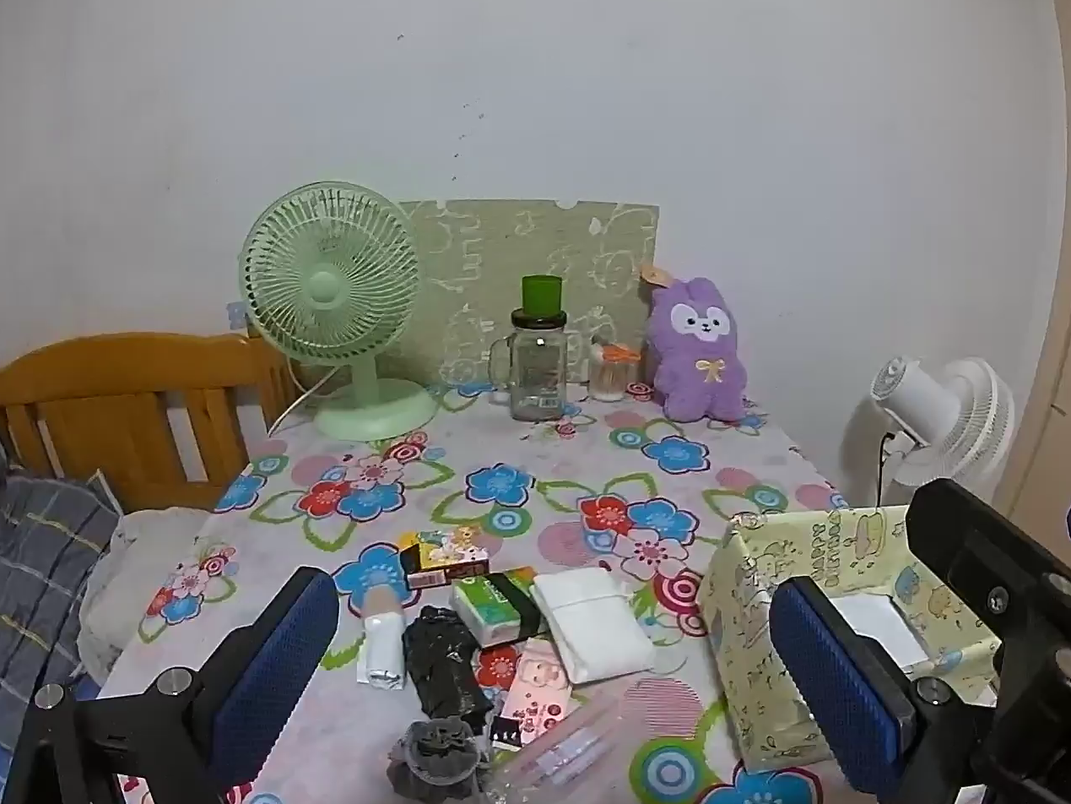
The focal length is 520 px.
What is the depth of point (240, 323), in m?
0.725
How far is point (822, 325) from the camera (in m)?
0.825
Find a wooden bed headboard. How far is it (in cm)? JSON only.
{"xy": [116, 408], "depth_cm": 72.1}
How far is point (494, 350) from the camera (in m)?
0.800
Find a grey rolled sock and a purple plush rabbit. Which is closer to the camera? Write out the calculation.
Grey rolled sock: at (437, 758), depth ≈ 22.6 cm
Purple plush rabbit: at (699, 357), depth ≈ 69.4 cm
Compare the depths: 22.6 < 69.4
Closer to the camera: grey rolled sock
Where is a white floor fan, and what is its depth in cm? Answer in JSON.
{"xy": [943, 421], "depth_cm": 70.1}
